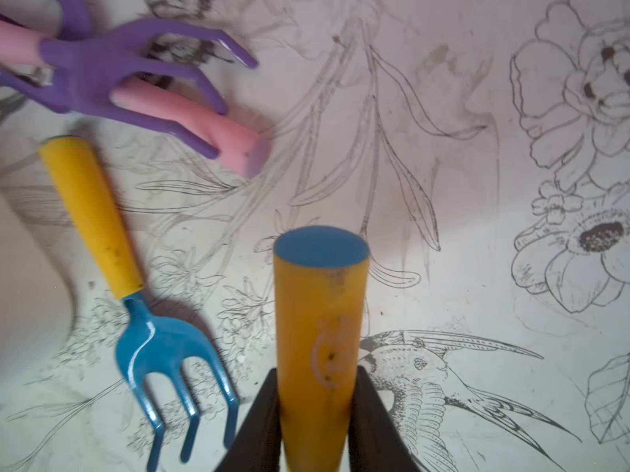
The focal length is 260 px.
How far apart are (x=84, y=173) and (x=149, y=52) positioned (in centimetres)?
8.3

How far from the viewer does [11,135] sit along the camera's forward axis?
0.189 m

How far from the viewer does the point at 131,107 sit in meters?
0.141

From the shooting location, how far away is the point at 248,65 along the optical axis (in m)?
0.160

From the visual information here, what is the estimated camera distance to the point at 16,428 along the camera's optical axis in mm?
218

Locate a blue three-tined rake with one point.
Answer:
(318,311)

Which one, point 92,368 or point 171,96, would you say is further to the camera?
point 92,368

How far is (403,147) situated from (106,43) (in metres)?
0.178

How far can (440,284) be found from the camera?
0.541 ft

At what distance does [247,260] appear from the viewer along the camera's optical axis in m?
0.178

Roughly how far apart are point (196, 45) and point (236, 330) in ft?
0.573

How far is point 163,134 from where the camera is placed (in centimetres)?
17.6

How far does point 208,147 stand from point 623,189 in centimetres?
23.0

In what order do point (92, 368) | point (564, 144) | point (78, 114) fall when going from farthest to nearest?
point (92, 368) → point (78, 114) → point (564, 144)

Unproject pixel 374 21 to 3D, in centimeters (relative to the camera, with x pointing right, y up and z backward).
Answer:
(3.5, 11.6, -15.2)

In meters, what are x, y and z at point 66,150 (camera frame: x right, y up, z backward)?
(-0.152, 0.049, -0.162)

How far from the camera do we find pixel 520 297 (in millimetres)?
160
